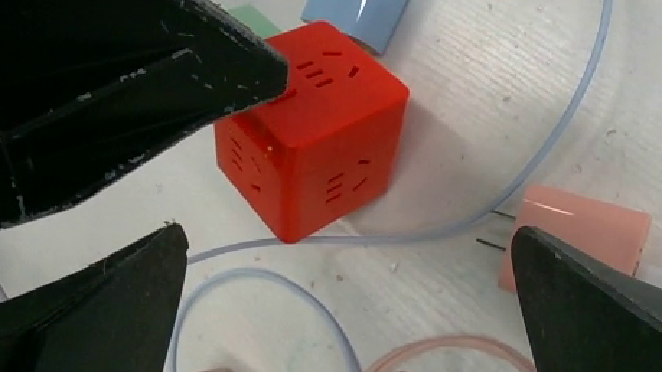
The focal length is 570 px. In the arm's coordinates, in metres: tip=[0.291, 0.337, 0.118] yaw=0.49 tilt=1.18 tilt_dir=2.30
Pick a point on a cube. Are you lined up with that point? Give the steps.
Cube: at (307, 156)
Spot straight below the gripper: (474, 267)
Offset right in the image ≈ -0.035 m
Offset up in the image ≈ 0.036 m
Image right, in the arm's axes = (cos(yaw), sin(yaw)) = (cos(0.49), sin(0.49)) = (0.882, 0.471)
Image up, in the arm's axes = (-sin(yaw), cos(yaw)) = (-0.471, 0.882)
Move = offset right × image right + offset up × image up = -0.035 × (0.882, 0.471) + 0.036 × (-0.471, 0.882) = (-0.048, 0.015) m
Goal = tip + move = (0.291, 0.337) + (-0.048, 0.015) = (0.243, 0.352) m
Distance to move = √((-0.048)² + 0.015²) = 0.050 m
Lined up (within 0.02 m)? 0.050 ≥ 0.02, so no
